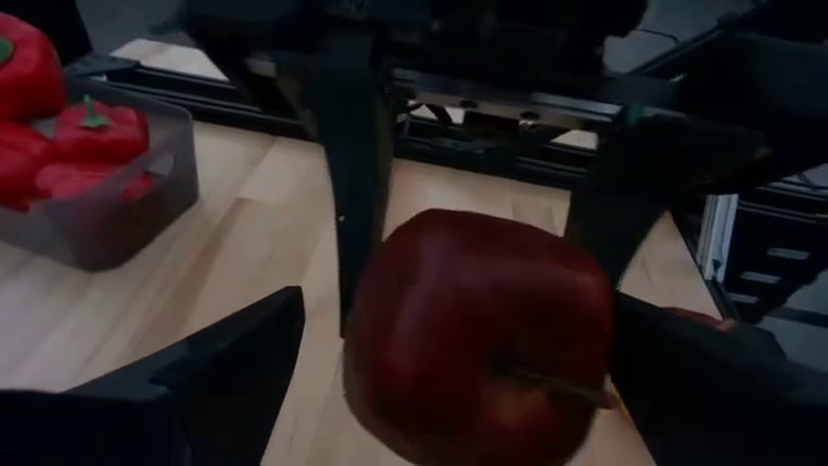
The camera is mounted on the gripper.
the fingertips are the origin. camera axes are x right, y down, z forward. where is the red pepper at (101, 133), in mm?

(-263, -101, 222)

